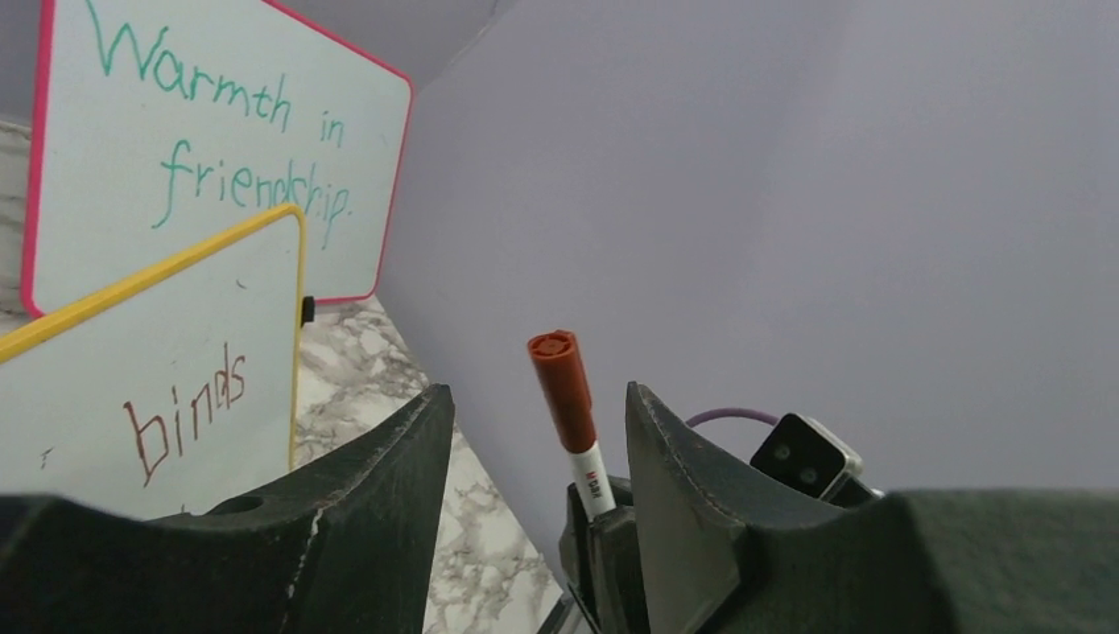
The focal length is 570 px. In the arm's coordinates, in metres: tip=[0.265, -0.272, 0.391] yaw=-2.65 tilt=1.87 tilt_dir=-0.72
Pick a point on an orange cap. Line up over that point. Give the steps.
Orange cap: pixel (553, 349)
Spot straight below the gripper: (536, 396)
Offset right in the image ≈ -0.008 m, ignoring height (the point only appears right of the landing spot because of the viewpoint)
Offset up in the image ≈ 0.000 m
Image right, in the arm's axes = (cos(yaw), sin(yaw)) = (cos(-2.65), sin(-2.65)) = (-0.882, -0.472)
Image up, in the arm's axes = (-sin(yaw), cos(yaw)) = (0.472, -0.882)
Move = offset right × image right + offset up × image up = -0.008 × (-0.882, -0.472) + 0.000 × (0.472, -0.882) = (0.007, 0.004) m
Target = tip + move = (0.265, -0.272) + (0.007, 0.004) = (0.272, -0.268) m
Length of the move = √(0.007² + 0.004²) = 0.008 m
Lined up before moving (within 0.02 m)? 0.008 < 0.02, so yes
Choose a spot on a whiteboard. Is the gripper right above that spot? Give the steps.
Whiteboard: pixel (149, 373)
Spot straight below the gripper: (536, 396)
Offset right in the image ≈ -0.081 m
Offset up in the image ≈ 0.094 m
Image right, in the arm's axes = (cos(yaw), sin(yaw)) = (cos(-2.65), sin(-2.65)) = (-0.882, -0.472)
Image up, in the arm's axes = (-sin(yaw), cos(yaw)) = (0.472, -0.882)
Move = offset right × image right + offset up × image up = -0.081 × (-0.882, -0.472) + 0.094 × (0.472, -0.882) = (0.116, -0.045) m
Target = tip + move = (0.265, -0.272) + (0.116, -0.045) = (0.381, -0.317) m
Length of the move = √(0.116² + (-0.045)²) = 0.124 m
Lined up (within 0.02 m)? 0.124 ≥ 0.02, so no
